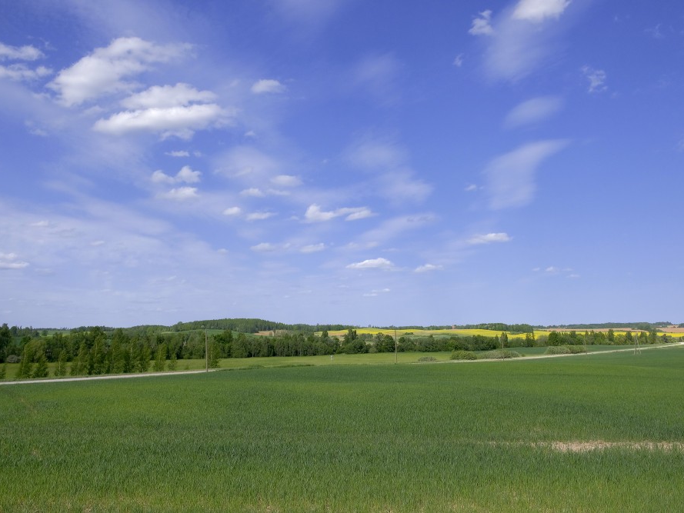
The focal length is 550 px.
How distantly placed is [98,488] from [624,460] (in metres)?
12.4

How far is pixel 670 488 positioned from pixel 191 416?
20557mm

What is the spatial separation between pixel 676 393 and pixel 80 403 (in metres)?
35.6

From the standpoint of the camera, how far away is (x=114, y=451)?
49.1 ft

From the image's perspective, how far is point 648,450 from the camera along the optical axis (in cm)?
1588

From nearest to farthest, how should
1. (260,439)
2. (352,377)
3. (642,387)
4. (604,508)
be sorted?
(604,508), (260,439), (642,387), (352,377)

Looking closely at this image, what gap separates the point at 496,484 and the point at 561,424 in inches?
519

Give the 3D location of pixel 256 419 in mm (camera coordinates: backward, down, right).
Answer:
(-24555, 7260, -3781)

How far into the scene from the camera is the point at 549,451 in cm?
1564

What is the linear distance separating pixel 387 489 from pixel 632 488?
193 inches

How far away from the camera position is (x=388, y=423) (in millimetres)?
22983

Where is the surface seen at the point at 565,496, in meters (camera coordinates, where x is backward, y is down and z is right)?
(-10.41, 4.59, 4.27)

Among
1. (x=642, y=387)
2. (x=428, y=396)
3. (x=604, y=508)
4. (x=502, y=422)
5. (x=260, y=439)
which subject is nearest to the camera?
(x=604, y=508)

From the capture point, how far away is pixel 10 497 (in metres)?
10.7

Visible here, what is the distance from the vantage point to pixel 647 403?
97.1 feet

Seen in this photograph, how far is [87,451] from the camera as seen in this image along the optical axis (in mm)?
14937

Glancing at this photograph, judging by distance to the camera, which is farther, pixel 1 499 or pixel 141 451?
pixel 141 451

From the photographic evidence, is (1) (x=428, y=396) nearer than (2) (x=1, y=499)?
No

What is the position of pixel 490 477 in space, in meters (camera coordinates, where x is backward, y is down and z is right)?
(-11.85, 4.79, 3.22)

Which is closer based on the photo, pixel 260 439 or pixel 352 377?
pixel 260 439

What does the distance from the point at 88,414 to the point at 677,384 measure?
39793 mm

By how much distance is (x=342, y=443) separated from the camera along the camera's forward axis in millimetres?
17173

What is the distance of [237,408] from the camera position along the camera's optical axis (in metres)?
28.8
